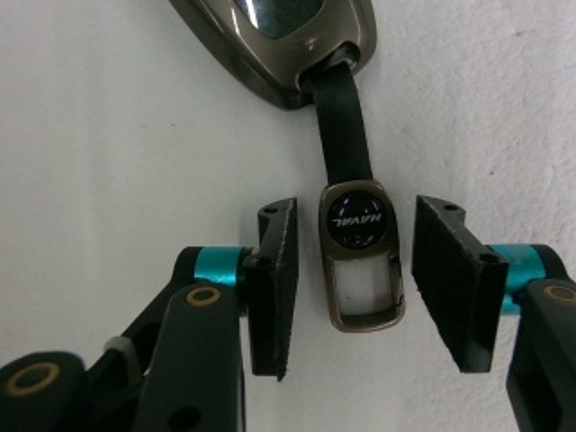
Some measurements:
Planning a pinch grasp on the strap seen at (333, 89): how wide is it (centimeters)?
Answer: 1.1
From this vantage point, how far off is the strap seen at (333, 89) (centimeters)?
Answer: 9.7
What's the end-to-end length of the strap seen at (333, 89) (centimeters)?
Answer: 2.8
